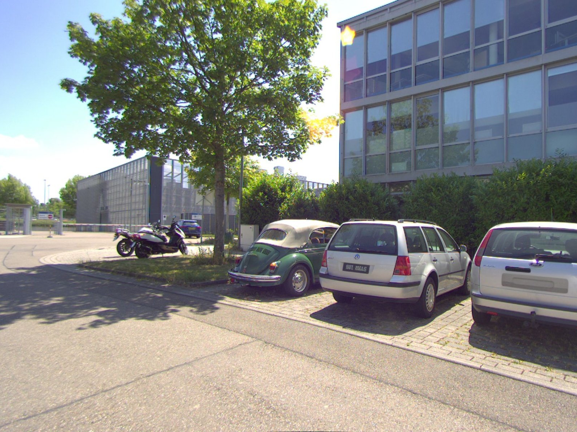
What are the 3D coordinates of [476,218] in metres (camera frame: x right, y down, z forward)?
(5.56, 0.07, 10.17)

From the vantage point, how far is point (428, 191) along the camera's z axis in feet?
36.3

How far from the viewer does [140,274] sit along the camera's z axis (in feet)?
28.1

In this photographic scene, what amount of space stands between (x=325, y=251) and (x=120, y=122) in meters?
7.32

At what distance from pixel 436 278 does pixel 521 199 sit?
5063mm

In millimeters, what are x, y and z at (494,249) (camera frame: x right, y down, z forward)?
(2740, 430, 4553)

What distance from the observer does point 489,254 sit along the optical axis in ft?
14.4

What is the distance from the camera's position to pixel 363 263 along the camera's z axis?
5.39 metres

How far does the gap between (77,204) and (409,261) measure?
74.2 m

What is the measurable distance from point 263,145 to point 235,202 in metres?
6.38

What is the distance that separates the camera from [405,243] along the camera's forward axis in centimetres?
512

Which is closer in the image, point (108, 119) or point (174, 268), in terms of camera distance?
point (174, 268)

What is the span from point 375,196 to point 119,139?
8.01m

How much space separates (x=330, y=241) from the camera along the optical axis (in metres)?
5.55

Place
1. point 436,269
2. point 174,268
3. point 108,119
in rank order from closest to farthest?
point 436,269 → point 174,268 → point 108,119

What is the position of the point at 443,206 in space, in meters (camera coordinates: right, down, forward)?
(4.89, -0.27, 10.90)

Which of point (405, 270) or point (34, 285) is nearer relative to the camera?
point (405, 270)

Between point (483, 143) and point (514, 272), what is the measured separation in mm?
10919

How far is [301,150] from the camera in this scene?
12785 mm

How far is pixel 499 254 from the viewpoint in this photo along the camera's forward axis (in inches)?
176

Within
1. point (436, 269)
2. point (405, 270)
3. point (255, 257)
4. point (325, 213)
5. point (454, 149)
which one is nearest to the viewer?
point (405, 270)

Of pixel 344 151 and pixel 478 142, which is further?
pixel 344 151

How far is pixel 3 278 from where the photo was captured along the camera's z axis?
8217mm
